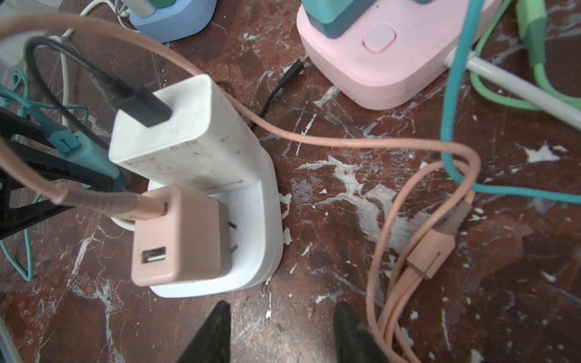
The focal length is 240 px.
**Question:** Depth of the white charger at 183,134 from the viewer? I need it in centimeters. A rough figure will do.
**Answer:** ~10cm

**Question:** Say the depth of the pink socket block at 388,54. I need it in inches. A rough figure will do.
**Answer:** ~5in

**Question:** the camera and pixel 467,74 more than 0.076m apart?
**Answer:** yep

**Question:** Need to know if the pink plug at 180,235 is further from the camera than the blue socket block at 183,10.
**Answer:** nope

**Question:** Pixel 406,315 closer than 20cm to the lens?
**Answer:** yep

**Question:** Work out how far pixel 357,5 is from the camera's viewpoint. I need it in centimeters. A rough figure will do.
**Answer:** ~14cm

